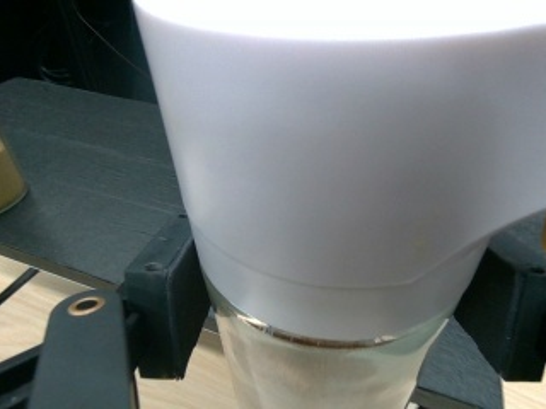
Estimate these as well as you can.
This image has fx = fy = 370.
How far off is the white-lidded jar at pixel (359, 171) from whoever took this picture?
44 mm
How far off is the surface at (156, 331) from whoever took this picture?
73 mm
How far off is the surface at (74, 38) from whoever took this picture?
1391 mm
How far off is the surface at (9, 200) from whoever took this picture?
243 mm
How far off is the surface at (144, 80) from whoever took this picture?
1615 mm
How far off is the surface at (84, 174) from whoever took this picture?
275 mm
